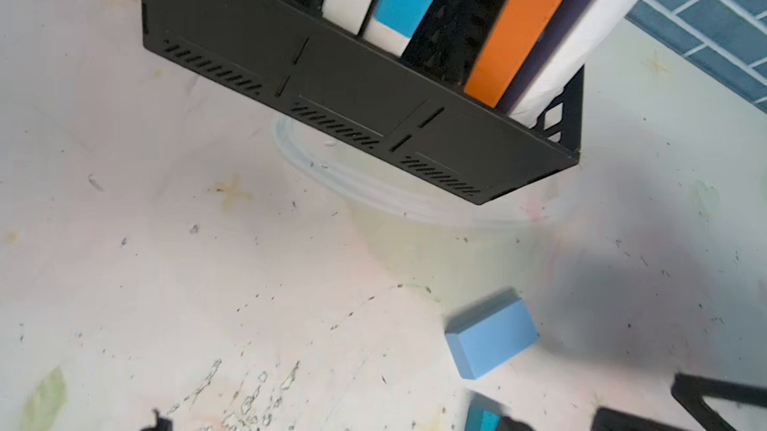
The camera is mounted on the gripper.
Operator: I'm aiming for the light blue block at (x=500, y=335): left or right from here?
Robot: Right
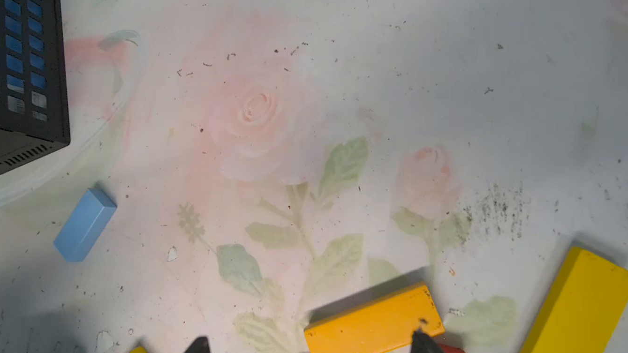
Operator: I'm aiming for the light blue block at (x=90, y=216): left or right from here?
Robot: Left
